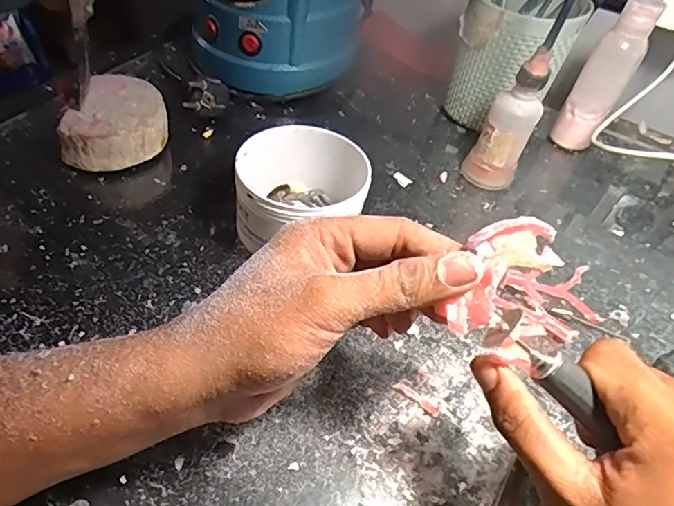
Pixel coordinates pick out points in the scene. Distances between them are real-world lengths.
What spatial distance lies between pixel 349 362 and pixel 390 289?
0.397 feet

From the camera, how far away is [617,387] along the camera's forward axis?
0.214m

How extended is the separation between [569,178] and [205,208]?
0.326 meters

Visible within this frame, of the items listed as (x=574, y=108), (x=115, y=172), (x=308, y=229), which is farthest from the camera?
(x=574, y=108)

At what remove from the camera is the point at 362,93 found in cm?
56.1

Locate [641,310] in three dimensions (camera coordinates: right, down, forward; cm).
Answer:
(21.4, 4.3, 39.9)

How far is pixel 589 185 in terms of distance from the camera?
1.631ft

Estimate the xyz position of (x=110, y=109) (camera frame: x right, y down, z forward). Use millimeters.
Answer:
(-187, -118, 417)

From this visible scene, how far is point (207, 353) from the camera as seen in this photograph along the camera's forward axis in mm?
208

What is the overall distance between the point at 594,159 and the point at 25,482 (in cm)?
52.8

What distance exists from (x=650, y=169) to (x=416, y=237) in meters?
0.380

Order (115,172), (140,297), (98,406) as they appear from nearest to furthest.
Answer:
(98,406)
(140,297)
(115,172)

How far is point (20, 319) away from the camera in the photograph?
308 mm

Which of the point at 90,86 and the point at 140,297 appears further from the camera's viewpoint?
the point at 90,86

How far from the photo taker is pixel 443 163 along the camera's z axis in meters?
0.491

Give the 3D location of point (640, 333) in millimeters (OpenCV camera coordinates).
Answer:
(206, 58, 382)

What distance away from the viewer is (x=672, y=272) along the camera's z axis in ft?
1.417

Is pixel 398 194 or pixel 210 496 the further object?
pixel 398 194

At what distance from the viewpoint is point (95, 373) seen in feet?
0.668

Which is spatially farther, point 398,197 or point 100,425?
point 398,197

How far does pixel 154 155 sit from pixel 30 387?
0.906 ft

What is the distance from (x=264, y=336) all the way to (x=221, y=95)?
0.339m

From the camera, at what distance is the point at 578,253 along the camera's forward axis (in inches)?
16.98
